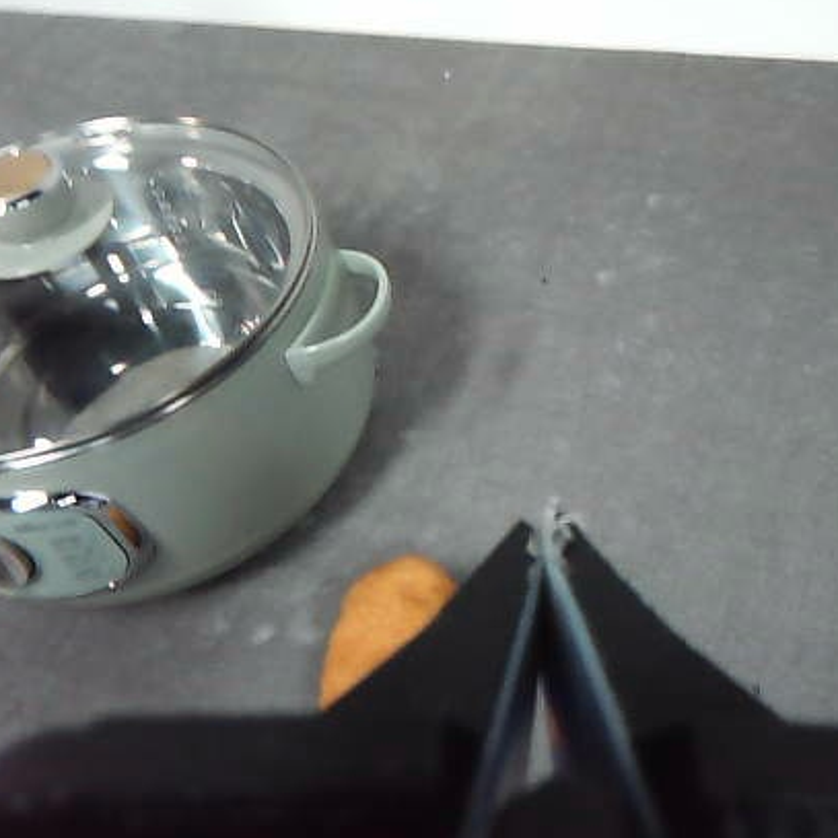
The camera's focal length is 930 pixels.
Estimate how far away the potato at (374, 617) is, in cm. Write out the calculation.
Actual span ≈ 6.5 cm
Endpoints: (322, 661), (439, 564)
Span in pixels = √((439 − 322)² + (661 − 564)²) = 152 px
Depth = focal length × actual span / span in pixels = 930 × 6.5 / 152 = 39.8 cm
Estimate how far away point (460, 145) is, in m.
0.717
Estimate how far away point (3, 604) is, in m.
0.485
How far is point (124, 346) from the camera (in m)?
0.544
